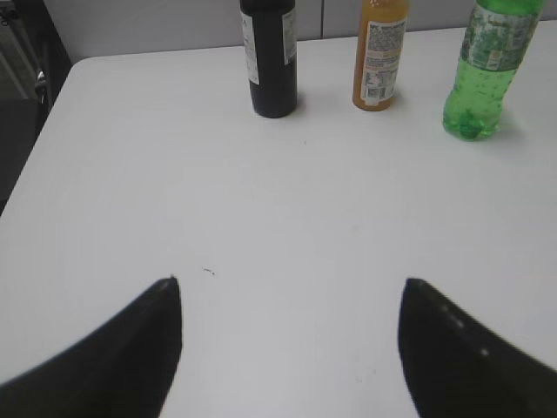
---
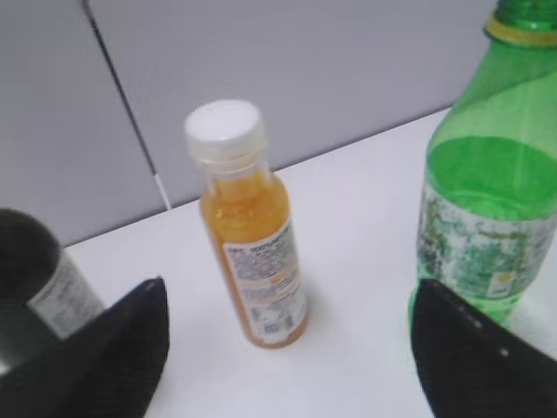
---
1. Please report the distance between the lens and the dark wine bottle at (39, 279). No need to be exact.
0.21 meters.
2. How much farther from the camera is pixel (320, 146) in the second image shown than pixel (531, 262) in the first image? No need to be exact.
0.12 meters.
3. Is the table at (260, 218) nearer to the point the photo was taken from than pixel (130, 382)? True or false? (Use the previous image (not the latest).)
False.
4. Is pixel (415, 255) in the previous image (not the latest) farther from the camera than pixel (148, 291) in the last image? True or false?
True.
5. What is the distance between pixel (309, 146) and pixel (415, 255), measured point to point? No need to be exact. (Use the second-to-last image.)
0.18 meters.
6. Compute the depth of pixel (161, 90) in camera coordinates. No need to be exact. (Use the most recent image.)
0.37 meters.
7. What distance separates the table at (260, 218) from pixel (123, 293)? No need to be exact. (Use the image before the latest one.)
0.14 meters.
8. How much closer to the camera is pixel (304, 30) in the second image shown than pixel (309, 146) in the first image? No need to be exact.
0.10 meters.
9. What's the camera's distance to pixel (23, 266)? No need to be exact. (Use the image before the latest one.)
0.40 meters.
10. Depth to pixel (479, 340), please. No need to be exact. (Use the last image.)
0.09 meters.
